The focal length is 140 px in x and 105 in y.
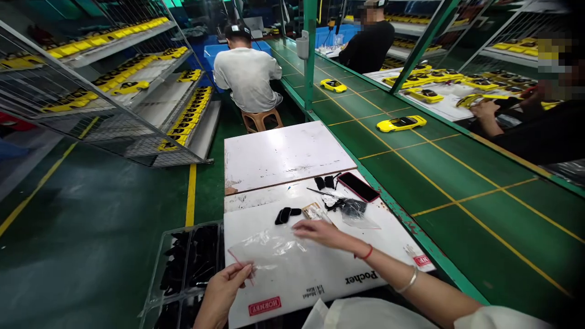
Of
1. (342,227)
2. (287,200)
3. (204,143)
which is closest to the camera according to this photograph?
(342,227)

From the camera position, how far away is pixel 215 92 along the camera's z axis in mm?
2201

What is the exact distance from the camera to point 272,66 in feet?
3.816

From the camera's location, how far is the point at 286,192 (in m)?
0.599

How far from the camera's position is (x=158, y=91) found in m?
1.511

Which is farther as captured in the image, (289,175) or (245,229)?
(289,175)

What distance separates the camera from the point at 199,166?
1.707 m

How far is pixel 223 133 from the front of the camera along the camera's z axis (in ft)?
6.304

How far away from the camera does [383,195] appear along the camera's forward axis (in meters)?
0.575

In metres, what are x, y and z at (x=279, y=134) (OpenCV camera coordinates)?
(-0.063, -0.227, 0.821)

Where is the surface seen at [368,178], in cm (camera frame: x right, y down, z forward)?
(34.7, 8.3, 62.4)

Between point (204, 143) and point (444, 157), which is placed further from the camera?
point (204, 143)

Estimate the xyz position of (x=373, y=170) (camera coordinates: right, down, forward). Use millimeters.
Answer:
(385, 38, 652)

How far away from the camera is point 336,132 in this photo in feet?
2.742

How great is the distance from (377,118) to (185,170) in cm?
198.2

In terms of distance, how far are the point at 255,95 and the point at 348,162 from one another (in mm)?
1137

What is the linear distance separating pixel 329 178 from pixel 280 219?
0.294m

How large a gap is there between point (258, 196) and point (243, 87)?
3.860 ft

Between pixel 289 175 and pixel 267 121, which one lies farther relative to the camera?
pixel 267 121

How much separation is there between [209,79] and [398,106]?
2.299 m

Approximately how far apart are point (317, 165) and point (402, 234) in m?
0.444

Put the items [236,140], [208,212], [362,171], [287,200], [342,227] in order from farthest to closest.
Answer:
[208,212]
[236,140]
[362,171]
[287,200]
[342,227]

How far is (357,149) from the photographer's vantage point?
0.741m
